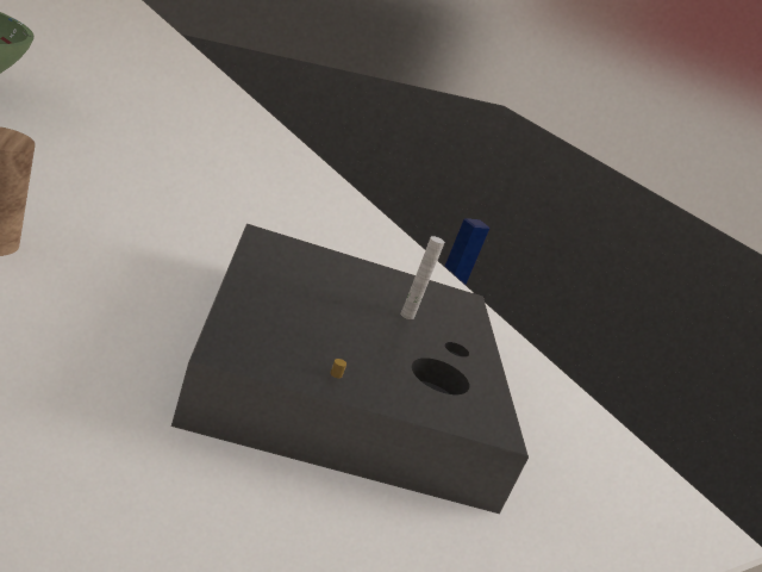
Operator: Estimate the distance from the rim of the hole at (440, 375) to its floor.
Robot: Approx. 1.3cm
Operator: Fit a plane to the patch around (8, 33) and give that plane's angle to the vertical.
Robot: Approx. 26 deg
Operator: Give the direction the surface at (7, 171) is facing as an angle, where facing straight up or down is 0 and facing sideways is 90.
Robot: Approx. 90 deg
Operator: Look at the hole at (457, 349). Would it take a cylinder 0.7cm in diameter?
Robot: Yes
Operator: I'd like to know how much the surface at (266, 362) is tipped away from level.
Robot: Approx. 0 deg
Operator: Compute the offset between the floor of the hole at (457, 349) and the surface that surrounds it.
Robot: Approx. 0.5cm
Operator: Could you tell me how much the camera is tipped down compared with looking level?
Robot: Approx. 24 deg
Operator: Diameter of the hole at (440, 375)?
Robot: Approx. 2.9cm
